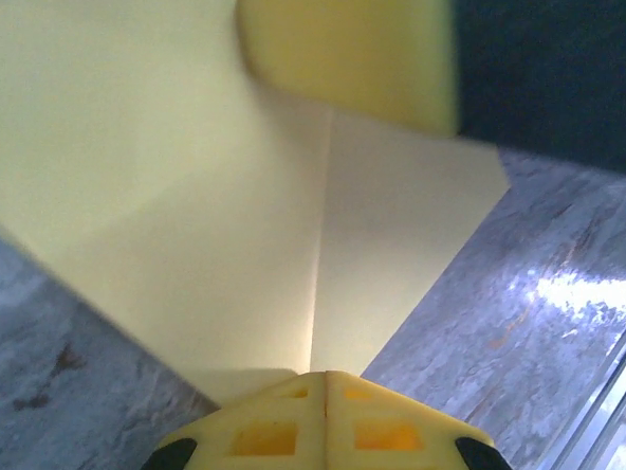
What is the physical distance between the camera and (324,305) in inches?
3.72

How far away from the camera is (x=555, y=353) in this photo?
168 mm

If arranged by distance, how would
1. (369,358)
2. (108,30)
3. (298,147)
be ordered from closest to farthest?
(108,30) < (298,147) < (369,358)

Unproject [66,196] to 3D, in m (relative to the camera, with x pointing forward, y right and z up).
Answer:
(0.062, -0.037, 0.006)

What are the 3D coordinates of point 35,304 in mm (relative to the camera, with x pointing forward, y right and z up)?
(63, -42, -11)

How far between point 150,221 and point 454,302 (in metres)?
0.09

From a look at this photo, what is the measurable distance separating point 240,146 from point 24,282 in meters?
0.04

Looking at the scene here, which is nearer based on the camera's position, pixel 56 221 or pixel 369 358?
pixel 56 221

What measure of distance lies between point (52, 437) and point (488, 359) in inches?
4.92

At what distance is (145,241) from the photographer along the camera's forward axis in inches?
2.76

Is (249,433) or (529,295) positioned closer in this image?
(249,433)

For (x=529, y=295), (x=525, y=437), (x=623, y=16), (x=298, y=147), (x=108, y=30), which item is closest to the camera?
(x=623, y=16)

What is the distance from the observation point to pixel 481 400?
14.2cm

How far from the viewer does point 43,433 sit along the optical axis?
0.218 feet

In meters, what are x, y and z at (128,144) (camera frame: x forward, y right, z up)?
(0.066, -0.029, 0.014)

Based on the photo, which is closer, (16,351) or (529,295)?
(16,351)

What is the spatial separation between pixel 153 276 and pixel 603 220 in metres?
0.18

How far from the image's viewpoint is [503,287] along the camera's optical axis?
0.446ft

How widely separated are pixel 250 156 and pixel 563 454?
0.21 metres

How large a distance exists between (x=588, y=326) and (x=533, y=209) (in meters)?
0.08

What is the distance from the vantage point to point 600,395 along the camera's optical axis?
0.680ft

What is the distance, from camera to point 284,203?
84mm

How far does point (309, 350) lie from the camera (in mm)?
94
